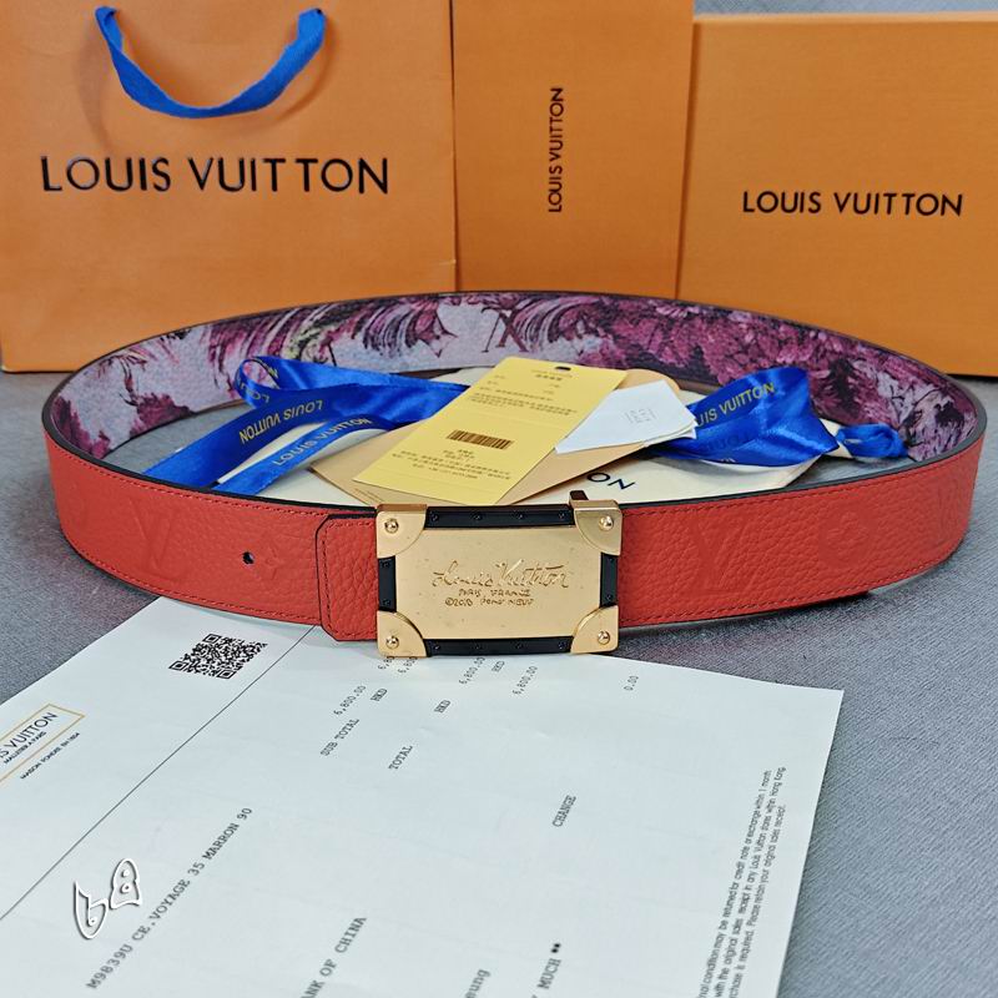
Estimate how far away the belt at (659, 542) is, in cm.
49.3
